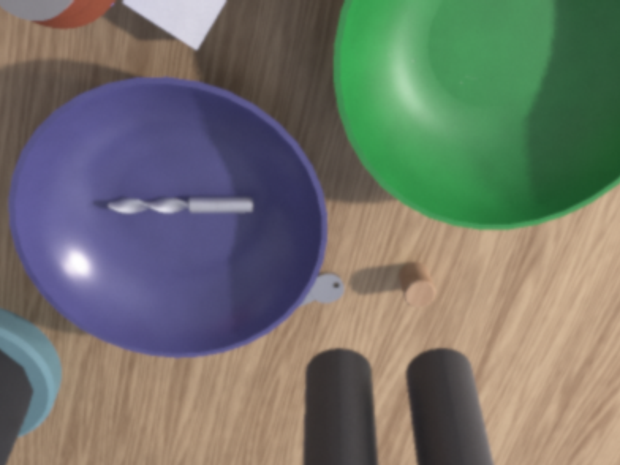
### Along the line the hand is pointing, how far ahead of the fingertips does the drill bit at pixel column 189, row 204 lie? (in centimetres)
25.8 centimetres

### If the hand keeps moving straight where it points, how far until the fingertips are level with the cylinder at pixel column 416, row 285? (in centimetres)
25.0 centimetres

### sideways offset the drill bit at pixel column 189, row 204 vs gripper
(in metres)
0.083 metres to the left

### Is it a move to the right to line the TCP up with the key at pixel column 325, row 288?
No

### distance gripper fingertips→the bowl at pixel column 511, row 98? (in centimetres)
30.2 centimetres

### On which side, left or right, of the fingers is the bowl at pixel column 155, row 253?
Left

